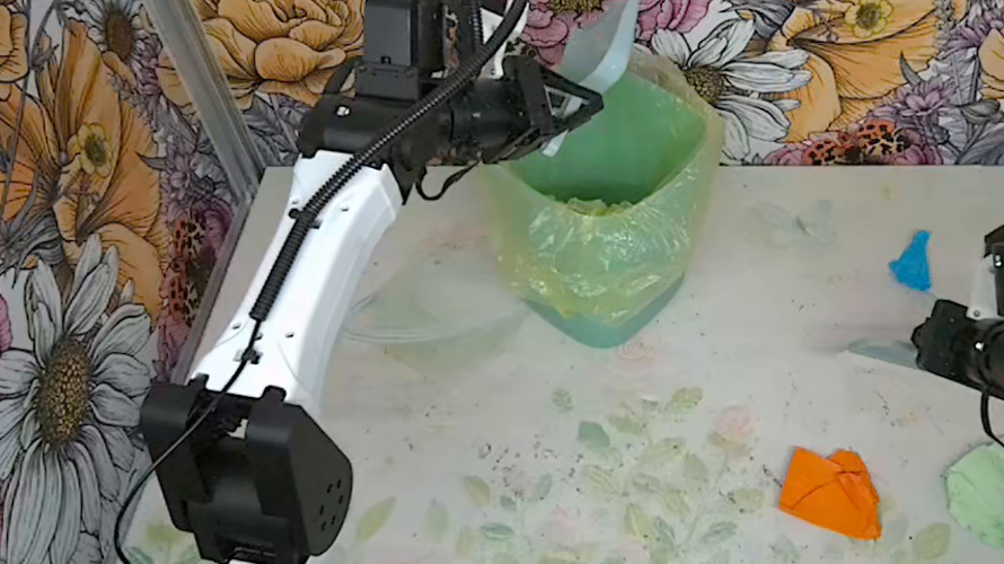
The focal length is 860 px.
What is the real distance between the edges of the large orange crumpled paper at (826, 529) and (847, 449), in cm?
8.8
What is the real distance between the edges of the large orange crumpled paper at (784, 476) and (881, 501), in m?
0.104
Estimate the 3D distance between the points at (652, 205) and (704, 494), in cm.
32.3
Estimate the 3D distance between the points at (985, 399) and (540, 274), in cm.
42.3
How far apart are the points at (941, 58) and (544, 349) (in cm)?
64.3
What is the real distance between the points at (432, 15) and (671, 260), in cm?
33.3
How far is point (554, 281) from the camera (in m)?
0.852
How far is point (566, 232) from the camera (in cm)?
82.9
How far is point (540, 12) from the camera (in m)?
1.069
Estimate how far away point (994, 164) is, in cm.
129.0
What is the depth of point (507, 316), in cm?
107.2
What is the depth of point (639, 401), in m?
0.999
